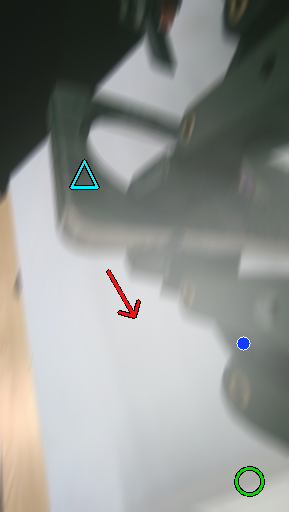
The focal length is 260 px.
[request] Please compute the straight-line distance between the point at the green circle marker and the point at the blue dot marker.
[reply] It's about 18.8 cm.
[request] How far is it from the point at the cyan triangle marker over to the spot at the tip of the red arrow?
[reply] ~22.5 cm
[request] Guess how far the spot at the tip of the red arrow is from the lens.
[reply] That's 28.5 cm.
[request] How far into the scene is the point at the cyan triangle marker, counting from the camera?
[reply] Its depth is about 7.9 cm.
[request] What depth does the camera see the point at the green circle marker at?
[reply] It's about 18.5 cm away.
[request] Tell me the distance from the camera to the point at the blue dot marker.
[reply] About 6.8 cm from the camera.
